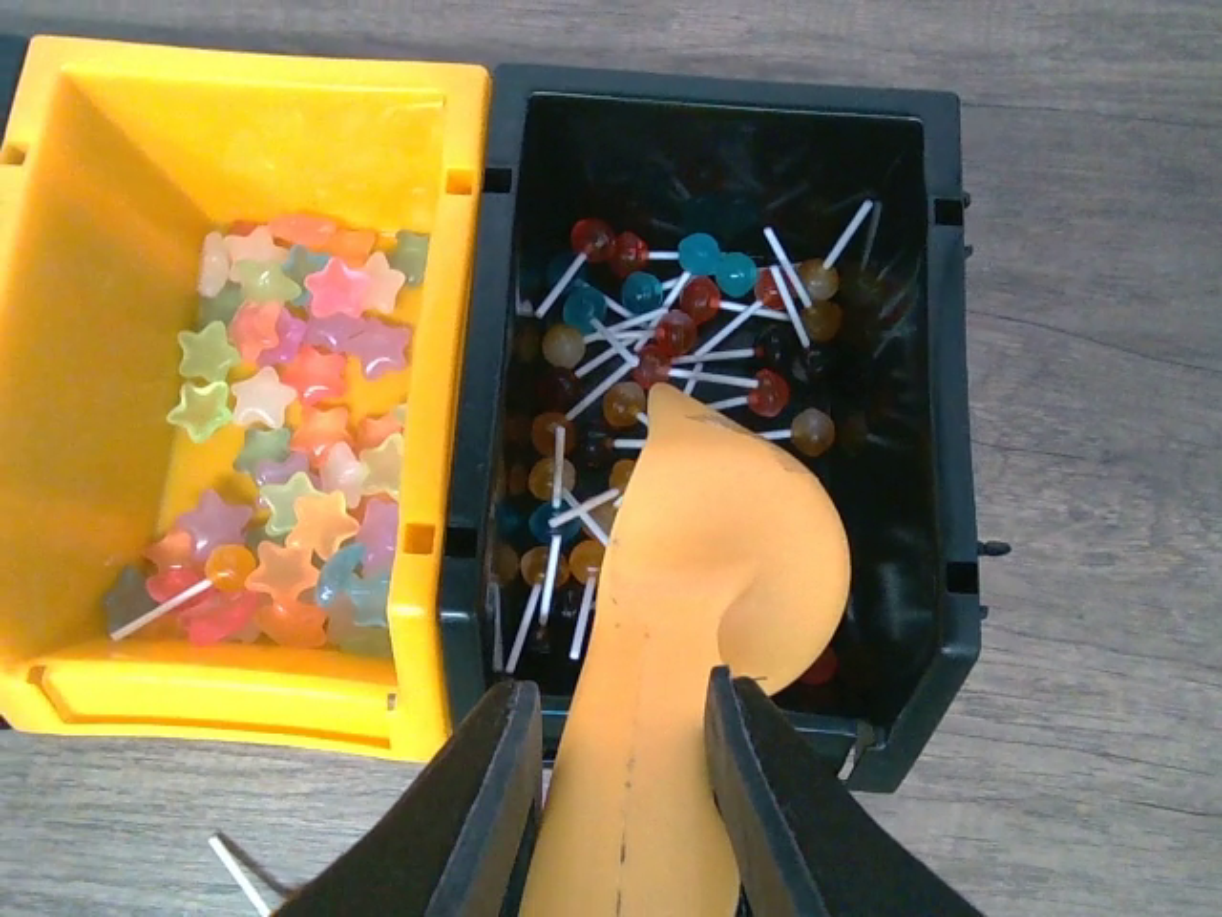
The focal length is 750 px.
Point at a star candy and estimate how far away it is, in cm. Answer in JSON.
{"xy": [264, 396], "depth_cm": 23.2}
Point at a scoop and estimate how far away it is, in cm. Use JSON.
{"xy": [728, 553], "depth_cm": 12.8}
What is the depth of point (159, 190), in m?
0.221
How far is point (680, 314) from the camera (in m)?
0.234
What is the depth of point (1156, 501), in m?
0.248
